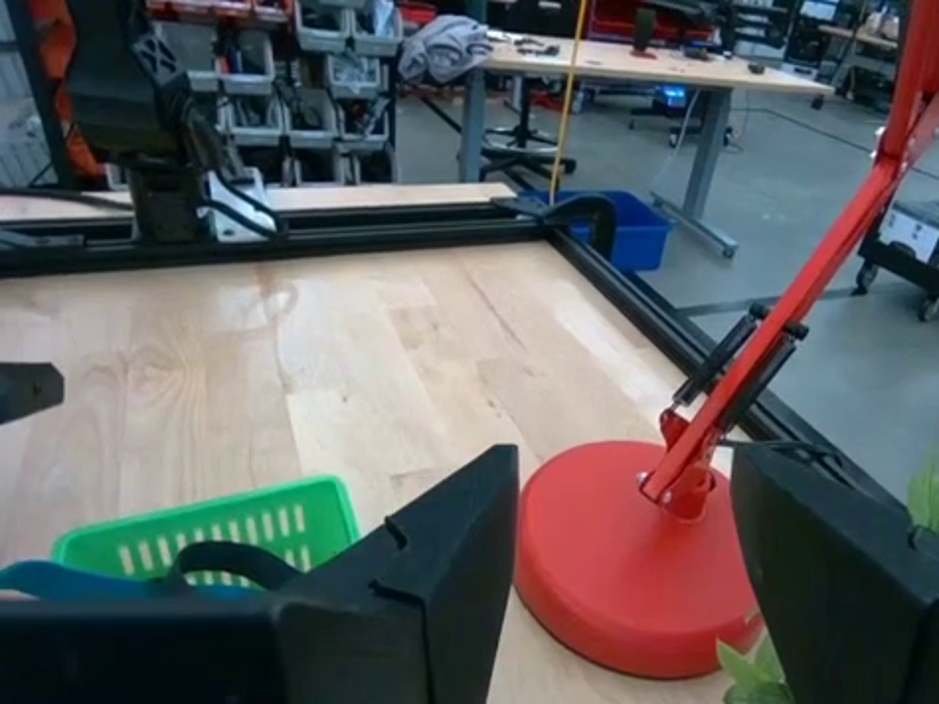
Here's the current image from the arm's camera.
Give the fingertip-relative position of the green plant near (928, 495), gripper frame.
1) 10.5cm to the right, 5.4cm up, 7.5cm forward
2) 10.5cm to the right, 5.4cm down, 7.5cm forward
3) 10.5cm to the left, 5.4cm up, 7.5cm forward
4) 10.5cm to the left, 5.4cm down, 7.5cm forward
2
